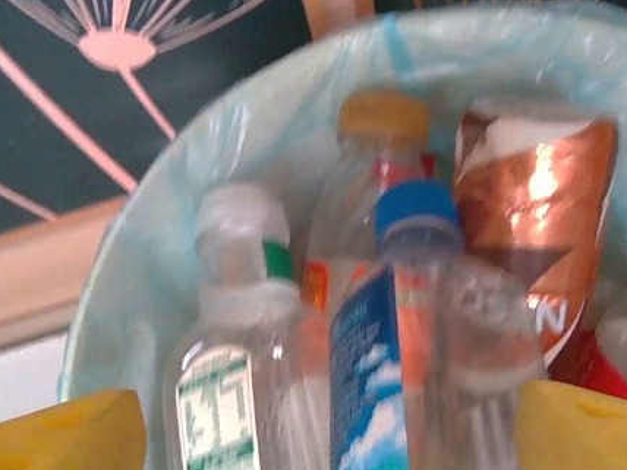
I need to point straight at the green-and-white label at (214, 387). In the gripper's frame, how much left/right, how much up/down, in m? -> Left: 0.034 m and down: 0.064 m
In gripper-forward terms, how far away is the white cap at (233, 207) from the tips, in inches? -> 5.3 in
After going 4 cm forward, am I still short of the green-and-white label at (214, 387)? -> Yep
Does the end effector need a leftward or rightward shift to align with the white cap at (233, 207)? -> Left
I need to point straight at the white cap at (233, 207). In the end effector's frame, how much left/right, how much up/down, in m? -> Left: 0.034 m and down: 0.031 m
